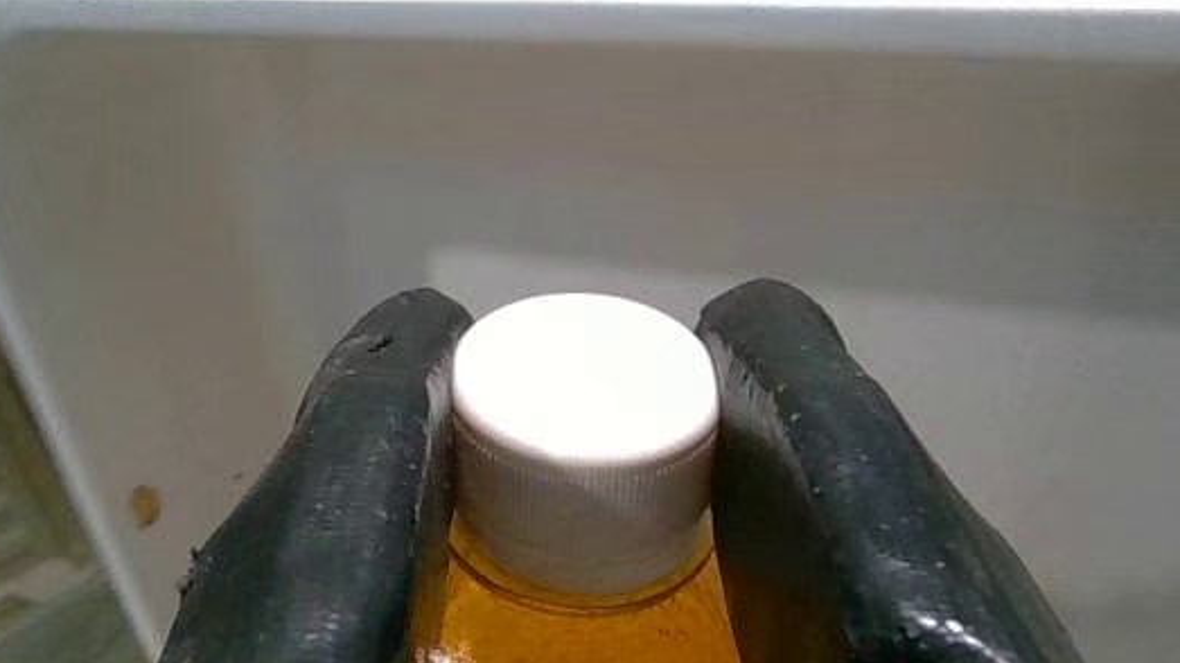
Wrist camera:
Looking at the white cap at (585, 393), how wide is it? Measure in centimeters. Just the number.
2.2
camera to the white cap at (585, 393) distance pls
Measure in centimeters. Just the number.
8.2
